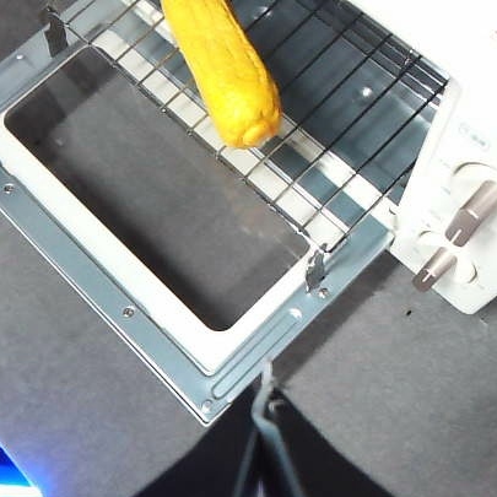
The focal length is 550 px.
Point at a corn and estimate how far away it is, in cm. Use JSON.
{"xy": [238, 91], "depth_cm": 29.3}
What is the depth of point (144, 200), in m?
0.400
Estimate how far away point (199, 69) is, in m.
0.309
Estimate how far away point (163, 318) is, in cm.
33.7
